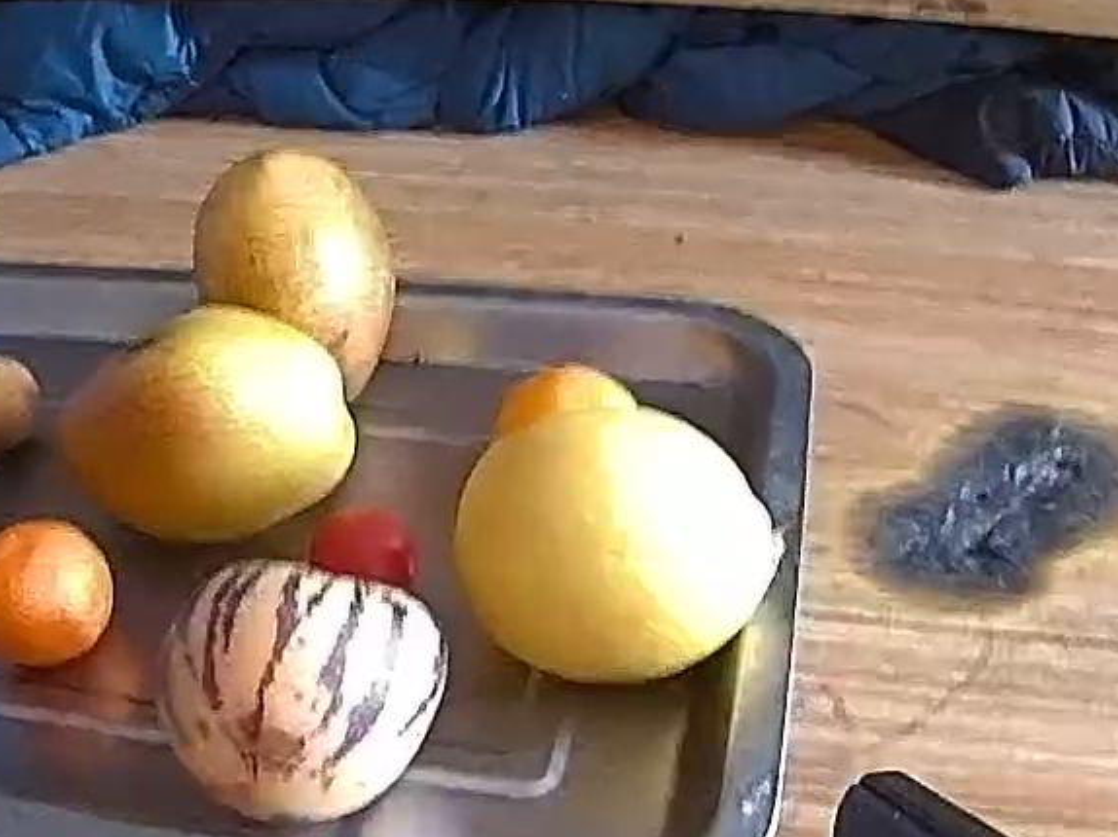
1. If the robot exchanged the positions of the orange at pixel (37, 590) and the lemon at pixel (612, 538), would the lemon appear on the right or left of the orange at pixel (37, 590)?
left
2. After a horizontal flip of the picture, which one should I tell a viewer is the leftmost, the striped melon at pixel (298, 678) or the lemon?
the lemon
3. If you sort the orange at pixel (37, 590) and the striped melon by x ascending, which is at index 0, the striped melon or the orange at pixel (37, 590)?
the orange
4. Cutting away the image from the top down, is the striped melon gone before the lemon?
no
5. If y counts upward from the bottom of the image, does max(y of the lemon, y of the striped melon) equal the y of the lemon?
yes
